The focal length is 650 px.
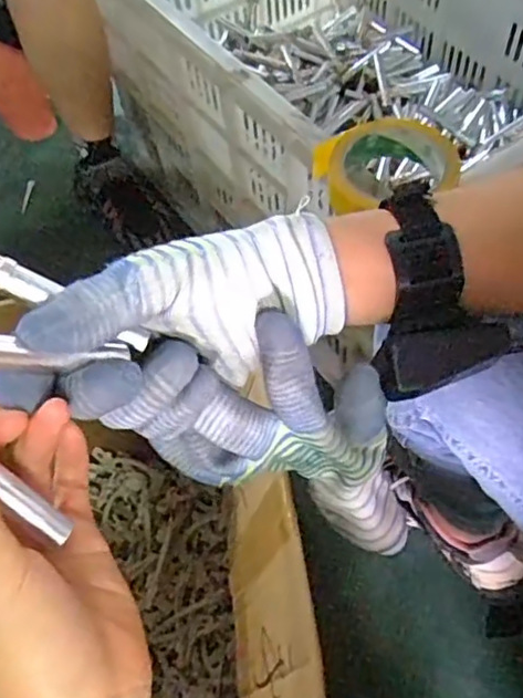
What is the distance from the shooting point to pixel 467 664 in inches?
28.10

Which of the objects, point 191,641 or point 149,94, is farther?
point 149,94

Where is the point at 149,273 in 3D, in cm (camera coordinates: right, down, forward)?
(-4.7, -3.3, 28.1)

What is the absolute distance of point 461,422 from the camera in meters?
0.410

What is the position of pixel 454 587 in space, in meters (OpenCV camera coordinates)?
(0.224, 0.273, 0.750)

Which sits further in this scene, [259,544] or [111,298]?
[259,544]

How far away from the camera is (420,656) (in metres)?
0.718

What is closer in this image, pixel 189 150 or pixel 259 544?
pixel 259 544

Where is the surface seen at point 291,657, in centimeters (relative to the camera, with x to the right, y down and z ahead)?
(1.9, 18.2, 39.3)

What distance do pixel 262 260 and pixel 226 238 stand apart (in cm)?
2.0

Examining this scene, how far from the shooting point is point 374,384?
12.80 inches

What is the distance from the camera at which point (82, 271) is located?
1.058 metres

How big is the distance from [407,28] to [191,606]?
87.1 centimetres

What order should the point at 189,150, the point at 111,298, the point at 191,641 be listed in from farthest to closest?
the point at 189,150
the point at 191,641
the point at 111,298

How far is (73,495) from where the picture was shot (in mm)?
297

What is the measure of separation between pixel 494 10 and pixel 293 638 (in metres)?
0.829

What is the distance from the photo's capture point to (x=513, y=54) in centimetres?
86.0

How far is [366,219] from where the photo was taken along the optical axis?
331 millimetres

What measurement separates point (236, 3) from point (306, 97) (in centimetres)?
21.6

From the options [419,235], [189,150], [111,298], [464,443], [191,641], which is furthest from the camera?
[189,150]

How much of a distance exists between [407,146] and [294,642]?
1.226 feet

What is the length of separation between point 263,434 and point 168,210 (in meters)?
0.754

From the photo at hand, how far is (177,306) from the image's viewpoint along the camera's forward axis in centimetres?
28.8
